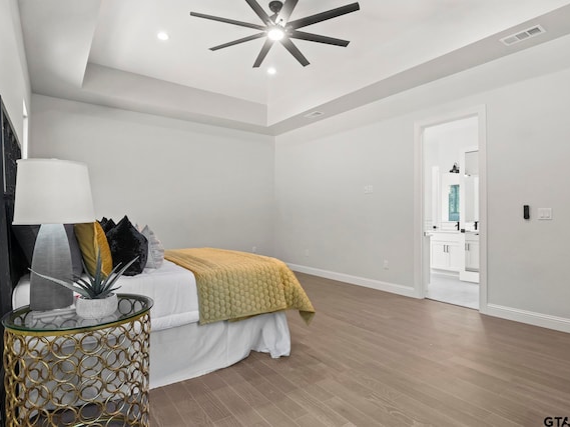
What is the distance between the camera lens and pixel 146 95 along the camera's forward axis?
4.93m

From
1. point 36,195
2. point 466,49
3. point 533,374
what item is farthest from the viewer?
point 466,49

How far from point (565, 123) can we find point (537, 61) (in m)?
0.69

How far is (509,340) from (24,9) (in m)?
4.85

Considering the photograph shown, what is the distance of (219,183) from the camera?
620 cm

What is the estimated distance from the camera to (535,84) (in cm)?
346

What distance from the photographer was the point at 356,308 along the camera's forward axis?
3952mm

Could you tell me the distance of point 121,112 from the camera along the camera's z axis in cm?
519

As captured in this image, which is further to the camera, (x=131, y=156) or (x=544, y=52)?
(x=131, y=156)

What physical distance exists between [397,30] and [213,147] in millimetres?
3534

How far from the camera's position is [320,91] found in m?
5.05

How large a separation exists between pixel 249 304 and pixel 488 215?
2.88 metres

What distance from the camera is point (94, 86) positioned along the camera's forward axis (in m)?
4.52

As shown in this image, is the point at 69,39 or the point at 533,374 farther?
the point at 69,39

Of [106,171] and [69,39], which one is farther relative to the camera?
[106,171]

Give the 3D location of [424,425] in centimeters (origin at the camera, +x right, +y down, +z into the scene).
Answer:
(71, 109, 177)

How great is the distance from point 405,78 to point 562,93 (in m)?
1.54

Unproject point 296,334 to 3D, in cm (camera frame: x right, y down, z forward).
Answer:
(10, 109, 308)

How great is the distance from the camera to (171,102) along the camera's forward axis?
17.0 ft

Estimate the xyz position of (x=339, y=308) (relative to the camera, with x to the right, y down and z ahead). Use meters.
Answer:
(0.62, 1.09, 3.94)

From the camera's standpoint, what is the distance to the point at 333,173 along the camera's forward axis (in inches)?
224

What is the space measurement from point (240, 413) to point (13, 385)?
3.56ft

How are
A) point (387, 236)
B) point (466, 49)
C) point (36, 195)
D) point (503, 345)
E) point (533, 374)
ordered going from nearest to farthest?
1. point (36, 195)
2. point (533, 374)
3. point (503, 345)
4. point (466, 49)
5. point (387, 236)
